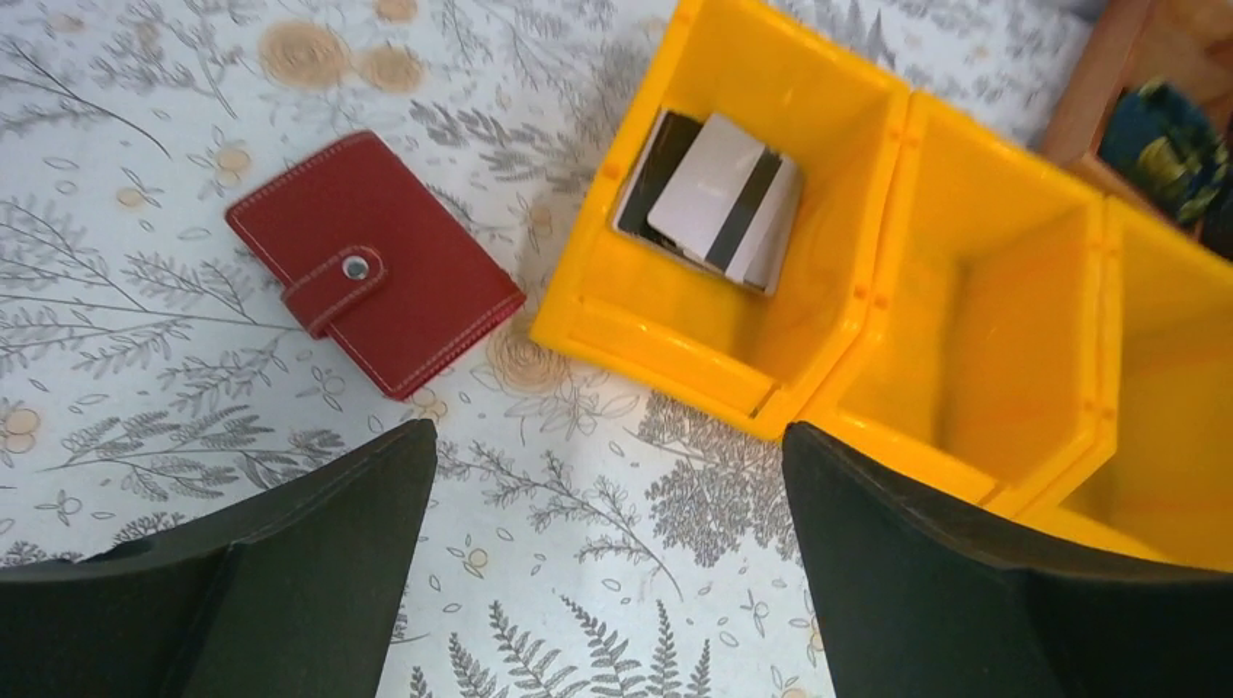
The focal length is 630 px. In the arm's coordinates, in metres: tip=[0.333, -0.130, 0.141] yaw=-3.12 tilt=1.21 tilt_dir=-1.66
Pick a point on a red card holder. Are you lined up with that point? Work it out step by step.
Red card holder: at (396, 284)
Spot straight below the gripper: (527, 491)
Gap right in the picture ≈ -0.061 m
Gap up in the picture ≈ 0.081 m
Picture right, in the arm's axes = (cos(yaw), sin(yaw)) = (cos(-3.12), sin(-3.12)) = (-1.000, -0.022)
Picture up, in the arm's axes = (-sin(yaw), cos(yaw)) = (0.022, -1.000)
Move = gap right * picture right + gap up * picture up = -0.061 * (-1.000, -0.022) + 0.081 * (0.022, -1.000) = (0.063, -0.080) m
Target = tip + move = (0.333, -0.130) + (0.063, -0.080) = (0.396, -0.210) m
Length of the move = sqrt(0.063^2 + (-0.080)^2) = 0.102 m
Lined up (within 0.02 m)? 0.102 >= 0.02, so no
